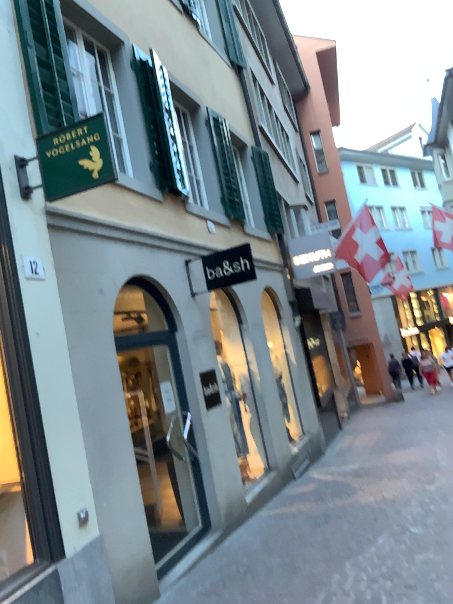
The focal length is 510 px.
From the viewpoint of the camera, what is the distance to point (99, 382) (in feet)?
12.6

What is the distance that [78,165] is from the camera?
334 centimetres

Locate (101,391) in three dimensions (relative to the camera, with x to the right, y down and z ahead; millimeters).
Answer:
(-934, 725, 3834)

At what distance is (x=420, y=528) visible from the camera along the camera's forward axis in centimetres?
426

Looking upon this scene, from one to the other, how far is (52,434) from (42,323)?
717mm

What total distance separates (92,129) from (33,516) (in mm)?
2468

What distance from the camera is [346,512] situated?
195 inches

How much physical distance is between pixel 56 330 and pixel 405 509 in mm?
3556

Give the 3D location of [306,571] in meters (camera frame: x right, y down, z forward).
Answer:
(0.61, 2.07, 3.83)

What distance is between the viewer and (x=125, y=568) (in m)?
3.63

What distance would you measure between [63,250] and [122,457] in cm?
165

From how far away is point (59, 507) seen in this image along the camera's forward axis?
3.14m

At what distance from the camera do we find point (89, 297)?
13.1 feet

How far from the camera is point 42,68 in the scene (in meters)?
3.98

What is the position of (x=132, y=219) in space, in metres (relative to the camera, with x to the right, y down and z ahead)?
(-0.86, -0.70, 4.72)

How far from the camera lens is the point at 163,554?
439 centimetres

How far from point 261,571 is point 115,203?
338cm
